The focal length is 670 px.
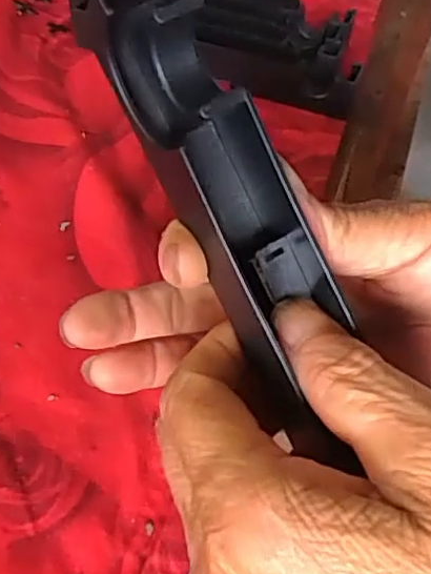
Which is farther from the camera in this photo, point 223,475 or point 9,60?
point 9,60

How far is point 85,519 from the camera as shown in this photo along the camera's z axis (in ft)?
0.82

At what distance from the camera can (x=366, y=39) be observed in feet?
1.65

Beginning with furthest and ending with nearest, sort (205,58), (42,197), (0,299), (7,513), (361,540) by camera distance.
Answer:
(205,58)
(42,197)
(0,299)
(7,513)
(361,540)

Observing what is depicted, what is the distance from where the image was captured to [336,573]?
0.447 ft

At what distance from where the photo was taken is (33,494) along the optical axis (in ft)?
0.84

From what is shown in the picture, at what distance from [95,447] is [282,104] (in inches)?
10.31

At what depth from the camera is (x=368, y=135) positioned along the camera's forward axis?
1.408 ft

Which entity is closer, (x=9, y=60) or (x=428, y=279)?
(x=428, y=279)

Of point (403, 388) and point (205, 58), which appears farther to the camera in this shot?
point (205, 58)

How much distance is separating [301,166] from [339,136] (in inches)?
1.60

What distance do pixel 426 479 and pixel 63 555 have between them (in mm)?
150

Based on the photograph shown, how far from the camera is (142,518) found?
253 mm

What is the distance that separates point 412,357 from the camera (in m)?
0.23

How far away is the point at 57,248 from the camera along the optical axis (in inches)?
13.36

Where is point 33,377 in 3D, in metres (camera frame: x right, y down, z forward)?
(-0.079, 0.039, 0.288)

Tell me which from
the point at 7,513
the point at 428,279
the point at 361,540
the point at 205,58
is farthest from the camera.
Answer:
the point at 205,58

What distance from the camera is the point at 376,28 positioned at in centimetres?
52.3

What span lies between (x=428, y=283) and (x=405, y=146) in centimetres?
27.0

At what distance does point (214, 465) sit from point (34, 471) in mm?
132

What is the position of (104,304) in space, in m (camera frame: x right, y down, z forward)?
(-0.036, 0.006, 0.216)

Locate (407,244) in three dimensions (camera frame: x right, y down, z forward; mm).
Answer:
(57, -13, 199)

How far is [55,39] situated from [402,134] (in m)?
0.25
